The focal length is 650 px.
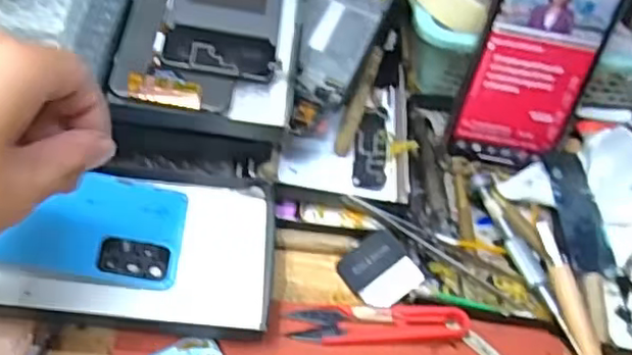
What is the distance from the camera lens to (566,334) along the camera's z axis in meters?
0.376

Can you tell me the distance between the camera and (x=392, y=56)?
0.492 meters

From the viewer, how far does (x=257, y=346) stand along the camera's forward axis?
34.9cm

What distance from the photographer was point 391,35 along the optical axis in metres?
0.504

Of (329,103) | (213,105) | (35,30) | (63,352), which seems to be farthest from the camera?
(329,103)

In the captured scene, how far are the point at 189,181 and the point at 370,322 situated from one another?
0.138m

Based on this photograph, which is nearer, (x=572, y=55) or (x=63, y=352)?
(x=63, y=352)

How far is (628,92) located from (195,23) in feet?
0.949

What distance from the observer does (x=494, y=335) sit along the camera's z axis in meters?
0.380

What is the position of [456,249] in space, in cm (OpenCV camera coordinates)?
(8.2, 4.4, 40.1)

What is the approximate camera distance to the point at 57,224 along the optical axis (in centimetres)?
35.0

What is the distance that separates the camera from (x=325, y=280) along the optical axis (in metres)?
0.394

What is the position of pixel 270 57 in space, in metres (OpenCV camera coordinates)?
(-0.028, -0.070, 0.393)

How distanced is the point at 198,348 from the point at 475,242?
0.611ft

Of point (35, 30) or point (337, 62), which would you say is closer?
point (35, 30)

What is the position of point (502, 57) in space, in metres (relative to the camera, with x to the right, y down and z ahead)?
(0.111, -0.071, 0.425)

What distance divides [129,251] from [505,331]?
21.8 cm

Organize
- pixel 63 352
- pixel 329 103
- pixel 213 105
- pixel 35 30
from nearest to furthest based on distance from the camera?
pixel 35 30 < pixel 63 352 < pixel 213 105 < pixel 329 103

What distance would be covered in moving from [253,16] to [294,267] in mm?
158

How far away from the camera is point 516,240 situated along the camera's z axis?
407mm

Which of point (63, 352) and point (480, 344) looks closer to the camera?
point (63, 352)

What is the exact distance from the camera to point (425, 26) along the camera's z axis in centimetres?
43.9

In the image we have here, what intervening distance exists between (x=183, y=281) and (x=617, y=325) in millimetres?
255
